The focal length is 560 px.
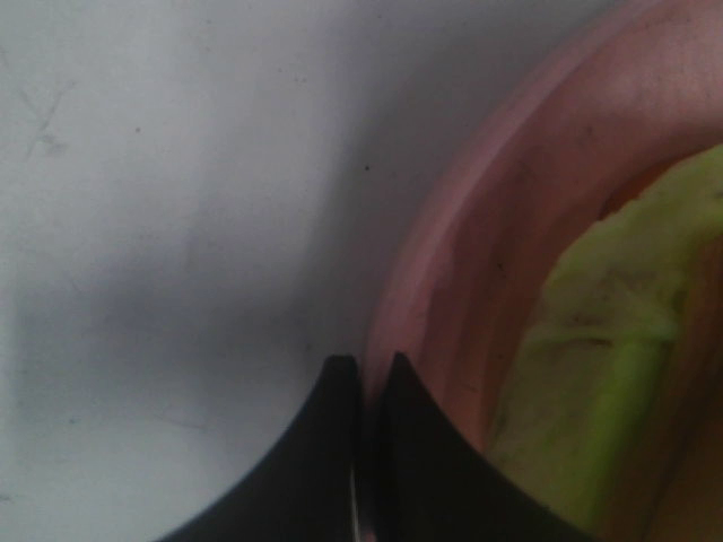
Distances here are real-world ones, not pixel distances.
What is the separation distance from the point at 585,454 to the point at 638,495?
0.043ft

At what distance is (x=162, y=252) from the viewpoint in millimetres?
121

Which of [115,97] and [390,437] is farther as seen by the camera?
[115,97]

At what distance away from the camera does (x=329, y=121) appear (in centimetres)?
12.3

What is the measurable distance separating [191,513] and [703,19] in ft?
0.529

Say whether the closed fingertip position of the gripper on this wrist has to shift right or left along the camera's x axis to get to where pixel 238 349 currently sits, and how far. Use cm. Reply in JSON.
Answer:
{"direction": "left", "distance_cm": 2.9}

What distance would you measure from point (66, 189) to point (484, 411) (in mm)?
101

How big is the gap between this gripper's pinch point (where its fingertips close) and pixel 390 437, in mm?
36

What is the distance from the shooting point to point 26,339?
0.118m

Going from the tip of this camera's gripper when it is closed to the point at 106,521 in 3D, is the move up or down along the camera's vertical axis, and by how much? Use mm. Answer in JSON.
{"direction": "down", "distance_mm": 32}

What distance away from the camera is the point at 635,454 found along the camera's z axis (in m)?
0.120

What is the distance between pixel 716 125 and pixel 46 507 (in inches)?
6.86

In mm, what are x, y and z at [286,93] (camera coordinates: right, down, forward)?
(-16, -33, 119)

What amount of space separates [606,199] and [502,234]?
0.025 metres

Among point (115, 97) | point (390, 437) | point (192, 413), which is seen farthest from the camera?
point (192, 413)

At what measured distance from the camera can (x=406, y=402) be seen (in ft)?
0.308

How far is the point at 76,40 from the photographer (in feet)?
0.352

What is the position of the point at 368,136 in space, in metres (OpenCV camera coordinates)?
(0.002, -0.025, 0.126)

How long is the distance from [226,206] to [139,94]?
0.090ft

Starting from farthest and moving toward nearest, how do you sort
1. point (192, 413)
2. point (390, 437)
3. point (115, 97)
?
point (192, 413), point (115, 97), point (390, 437)

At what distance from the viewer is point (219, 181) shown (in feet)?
0.394

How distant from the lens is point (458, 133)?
13.0 centimetres

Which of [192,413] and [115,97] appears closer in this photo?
[115,97]

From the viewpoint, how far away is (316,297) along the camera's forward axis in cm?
13.2

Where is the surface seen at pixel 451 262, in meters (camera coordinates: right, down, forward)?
(0.020, 0.003, 0.123)

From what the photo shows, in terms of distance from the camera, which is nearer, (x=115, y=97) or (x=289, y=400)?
(x=115, y=97)

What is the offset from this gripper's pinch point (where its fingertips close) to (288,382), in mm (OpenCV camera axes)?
(-18, 1, 15)
